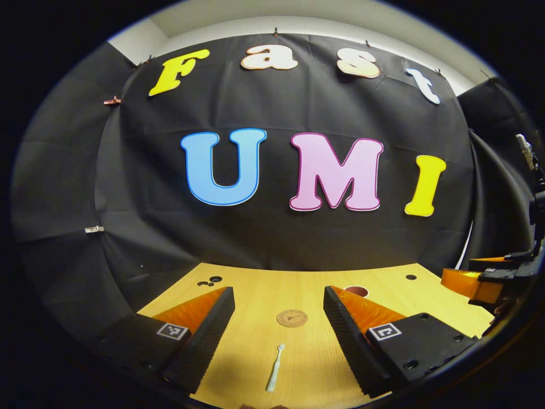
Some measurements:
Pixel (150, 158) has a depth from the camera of 63cm.
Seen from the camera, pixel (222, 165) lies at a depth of 63cm.
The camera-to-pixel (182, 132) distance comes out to 62cm.
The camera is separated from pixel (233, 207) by 67cm.
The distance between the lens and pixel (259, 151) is 62cm.
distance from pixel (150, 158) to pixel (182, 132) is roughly 19cm
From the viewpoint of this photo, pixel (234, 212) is 68cm away.
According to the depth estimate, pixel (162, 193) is 67cm from the camera.
